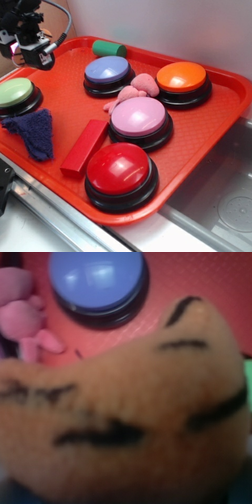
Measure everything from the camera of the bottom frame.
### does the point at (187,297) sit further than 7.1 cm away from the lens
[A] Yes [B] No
[A] Yes

